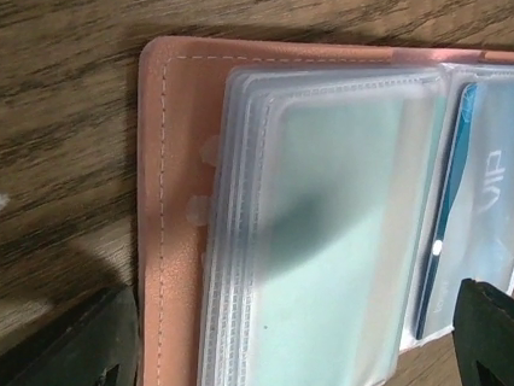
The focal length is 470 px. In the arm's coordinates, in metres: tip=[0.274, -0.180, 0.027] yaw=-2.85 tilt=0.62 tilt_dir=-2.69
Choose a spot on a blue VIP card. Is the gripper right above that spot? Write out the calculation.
Blue VIP card: at (507, 117)
Where the gripper would land: (277, 294)
Gap right in the picture ~ 0.090 m
Gap up in the picture ~ 0.022 m
Picture right, in the arm's axes = (cos(yaw), sin(yaw)) = (cos(-2.85), sin(-2.85)) = (-0.958, -0.287)
Picture up, in the arm's axes = (-sin(yaw), cos(yaw)) = (0.287, -0.958)
Move = gap right * picture right + gap up * picture up = 0.090 * (-0.958, -0.287) + 0.022 * (0.287, -0.958) = (-0.080, -0.047) m
Target = tip + move = (0.274, -0.180) + (-0.080, -0.047) = (0.194, -0.227) m
Distance to move = sqrt((-0.080)**2 + (-0.047)**2) = 0.093 m
Lined up (within 0.02 m)? 0.093 >= 0.02, so no
